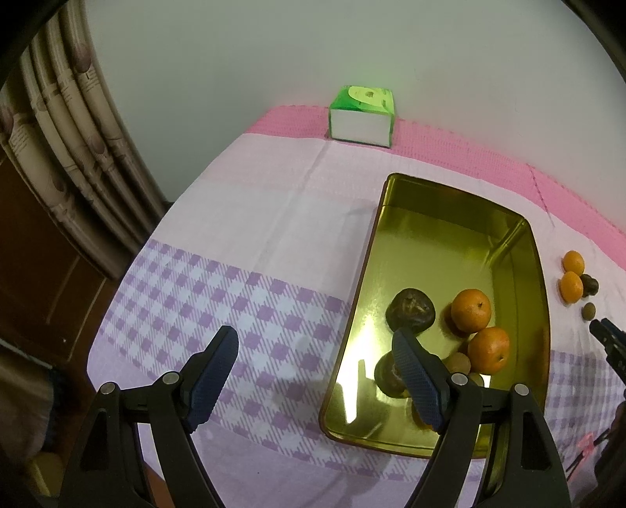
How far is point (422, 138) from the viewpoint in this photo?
0.348 m

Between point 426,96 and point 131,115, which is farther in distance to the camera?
point 131,115

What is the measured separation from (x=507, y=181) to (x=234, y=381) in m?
0.467

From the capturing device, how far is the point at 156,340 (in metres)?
0.188

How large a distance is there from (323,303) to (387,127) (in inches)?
10.70

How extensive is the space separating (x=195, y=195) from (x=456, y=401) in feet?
1.116

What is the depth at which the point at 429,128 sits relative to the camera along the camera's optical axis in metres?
0.368

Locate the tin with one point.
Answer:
(540, 274)

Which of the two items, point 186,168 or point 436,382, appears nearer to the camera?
point 436,382

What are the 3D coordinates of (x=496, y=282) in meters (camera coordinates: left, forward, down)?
(-0.193, 0.200, 0.020)

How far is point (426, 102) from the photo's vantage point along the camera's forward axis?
0.337m

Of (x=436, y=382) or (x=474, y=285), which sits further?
(x=474, y=285)

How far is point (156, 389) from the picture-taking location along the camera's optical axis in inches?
2.41

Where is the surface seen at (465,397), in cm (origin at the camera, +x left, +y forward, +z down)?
(-5.1, 5.9, 4.5)

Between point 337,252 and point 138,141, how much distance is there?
92.5 centimetres

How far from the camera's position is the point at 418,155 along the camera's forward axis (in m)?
0.319

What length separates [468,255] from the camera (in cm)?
21.9

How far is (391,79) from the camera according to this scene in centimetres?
32.5
